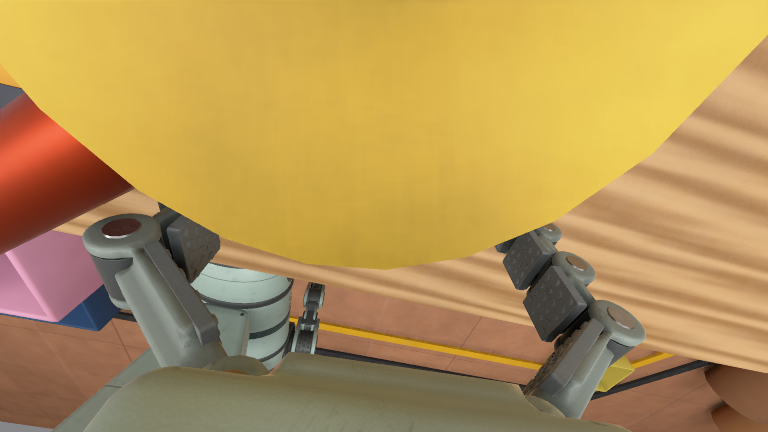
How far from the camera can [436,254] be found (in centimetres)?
3.6

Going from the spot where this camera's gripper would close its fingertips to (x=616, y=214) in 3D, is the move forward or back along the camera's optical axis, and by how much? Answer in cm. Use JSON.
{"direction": "forward", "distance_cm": 25.6}

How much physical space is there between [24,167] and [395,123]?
0.241ft

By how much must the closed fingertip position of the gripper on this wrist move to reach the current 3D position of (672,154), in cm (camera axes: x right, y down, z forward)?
(36.1, -6.2, 20.6)

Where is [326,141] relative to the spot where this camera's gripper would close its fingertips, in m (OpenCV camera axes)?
(-0.008, 0.008, -0.120)

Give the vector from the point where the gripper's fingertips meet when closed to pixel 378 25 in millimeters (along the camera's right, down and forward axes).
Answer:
(-3, 0, -126)

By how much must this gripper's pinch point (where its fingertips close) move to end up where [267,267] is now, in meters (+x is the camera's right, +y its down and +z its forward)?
(-0.208, 0.107, 0.350)

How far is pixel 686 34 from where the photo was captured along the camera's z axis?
0.073 ft

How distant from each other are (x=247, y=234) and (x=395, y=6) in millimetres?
29

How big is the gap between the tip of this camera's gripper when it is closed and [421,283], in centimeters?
38.3

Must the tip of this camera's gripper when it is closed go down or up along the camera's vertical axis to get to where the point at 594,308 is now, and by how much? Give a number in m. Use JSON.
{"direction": "down", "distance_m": 0.045}

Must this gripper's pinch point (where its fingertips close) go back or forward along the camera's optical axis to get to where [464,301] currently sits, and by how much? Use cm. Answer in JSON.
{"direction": "forward", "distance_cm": 37.2}

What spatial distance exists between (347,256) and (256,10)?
0.087 feet

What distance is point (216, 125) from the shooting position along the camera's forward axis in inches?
1.11

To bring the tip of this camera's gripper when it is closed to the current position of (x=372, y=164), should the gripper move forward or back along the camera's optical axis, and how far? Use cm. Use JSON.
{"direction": "back", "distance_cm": 11.9}

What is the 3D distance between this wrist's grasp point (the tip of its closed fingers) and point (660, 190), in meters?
0.439

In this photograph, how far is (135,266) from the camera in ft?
0.227

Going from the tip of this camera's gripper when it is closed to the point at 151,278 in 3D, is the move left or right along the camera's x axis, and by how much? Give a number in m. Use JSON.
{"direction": "left", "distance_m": 0.055}

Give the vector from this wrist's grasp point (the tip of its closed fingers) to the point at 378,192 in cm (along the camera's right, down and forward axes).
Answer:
(-0.3, 1.3, -11.8)

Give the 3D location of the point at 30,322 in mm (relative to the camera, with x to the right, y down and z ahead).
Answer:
(-2510, 756, 2003)
